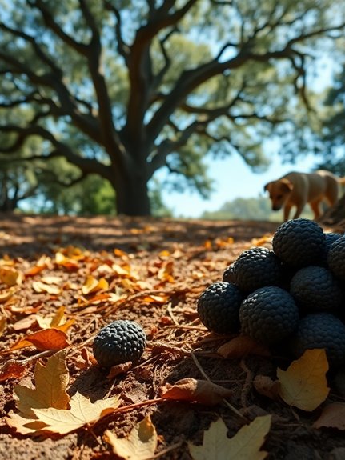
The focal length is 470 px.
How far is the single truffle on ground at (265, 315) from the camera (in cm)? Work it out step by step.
Opposite edges: (238, 316), (300, 316)
True size ≈ 4.9 cm
Size in pixels = 300 − 238 = 62 px
Distance from the camera = focal length × true size ÷ size in pixels = 470 × 4.9 ÷ 62 = 37.1 cm
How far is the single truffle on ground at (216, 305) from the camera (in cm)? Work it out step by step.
Opposite edges: (219, 281), (219, 334)
True size ≈ 4.7 cm
Size in pixels = 334 − 281 = 53 px
Distance from the camera = focal length × true size ÷ size in pixels = 470 × 4.7 ÷ 53 = 41.7 cm
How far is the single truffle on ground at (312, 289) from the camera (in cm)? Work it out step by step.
Opposite edges: (289, 289), (340, 289)
True size ≈ 4.2 cm
Size in pixels = 340 − 289 = 51 px
Distance from the camera = focal length × true size ÷ size in pixels = 470 × 4.2 ÷ 51 = 38.7 cm
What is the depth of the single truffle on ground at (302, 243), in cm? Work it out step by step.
Opposite edges: (271, 243), (325, 243)
True size ≈ 4.7 cm
Size in pixels = 325 − 271 = 54 px
Distance from the camera = focal length × true size ÷ size in pixels = 470 × 4.7 ÷ 54 = 40.9 cm
